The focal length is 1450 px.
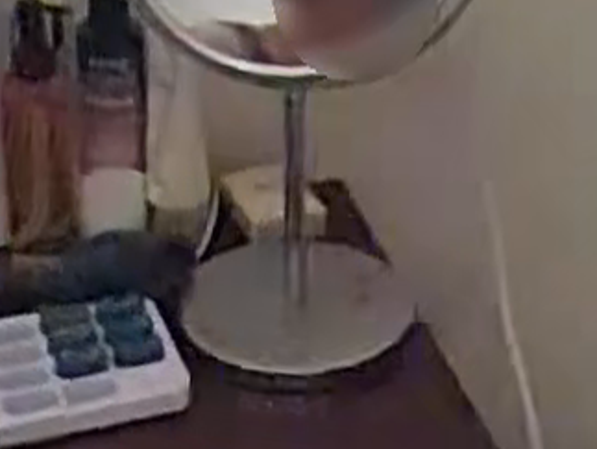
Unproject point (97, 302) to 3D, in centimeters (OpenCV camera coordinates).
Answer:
(-12.3, 4.7, 88.8)

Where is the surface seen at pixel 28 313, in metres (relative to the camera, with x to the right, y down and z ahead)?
(-0.165, 0.054, 0.893)

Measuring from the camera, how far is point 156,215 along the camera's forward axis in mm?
986

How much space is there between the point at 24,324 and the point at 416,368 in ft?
0.78

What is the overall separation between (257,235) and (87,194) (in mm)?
124

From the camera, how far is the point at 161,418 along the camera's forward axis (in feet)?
2.75

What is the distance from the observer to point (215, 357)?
2.857ft

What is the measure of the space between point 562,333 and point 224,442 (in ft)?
2.44

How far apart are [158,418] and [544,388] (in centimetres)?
78.6

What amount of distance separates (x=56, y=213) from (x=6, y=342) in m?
0.14

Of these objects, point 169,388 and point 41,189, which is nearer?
point 169,388

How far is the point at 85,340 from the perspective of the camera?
0.87 meters

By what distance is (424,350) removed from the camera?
0.87m

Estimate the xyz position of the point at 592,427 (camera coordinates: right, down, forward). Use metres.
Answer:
(0.314, 0.217, 1.558)

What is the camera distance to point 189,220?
0.98 metres

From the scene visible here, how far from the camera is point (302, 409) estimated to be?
2.760 feet

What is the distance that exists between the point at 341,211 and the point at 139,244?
0.14m

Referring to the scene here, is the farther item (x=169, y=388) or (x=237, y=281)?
(x=237, y=281)

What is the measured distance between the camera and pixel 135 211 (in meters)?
0.99

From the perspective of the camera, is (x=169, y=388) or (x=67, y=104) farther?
(x=67, y=104)

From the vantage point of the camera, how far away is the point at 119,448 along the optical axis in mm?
810
